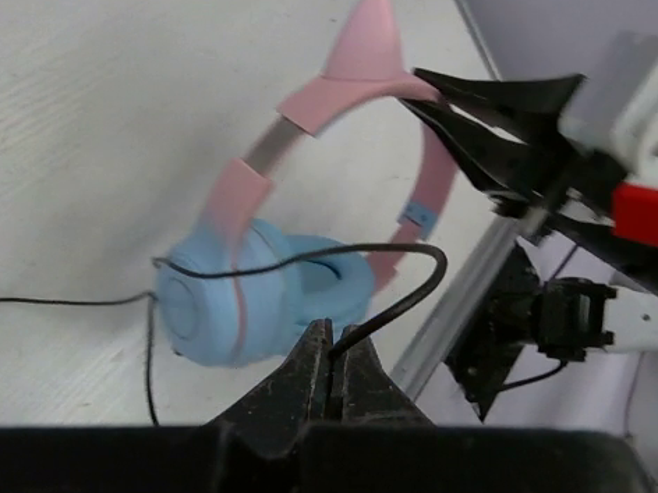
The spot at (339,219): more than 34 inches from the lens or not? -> No.
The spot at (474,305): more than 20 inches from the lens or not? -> Yes.
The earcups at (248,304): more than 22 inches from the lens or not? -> No.
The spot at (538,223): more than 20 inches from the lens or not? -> No.
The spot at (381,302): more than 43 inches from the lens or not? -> No.
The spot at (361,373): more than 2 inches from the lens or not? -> Yes.
